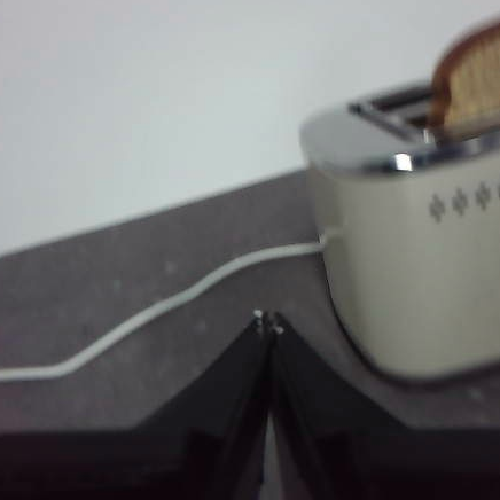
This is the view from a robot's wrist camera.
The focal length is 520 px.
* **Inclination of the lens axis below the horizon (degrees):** 27 deg
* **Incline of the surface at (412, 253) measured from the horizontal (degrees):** 90 deg
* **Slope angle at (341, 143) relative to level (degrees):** 3 deg
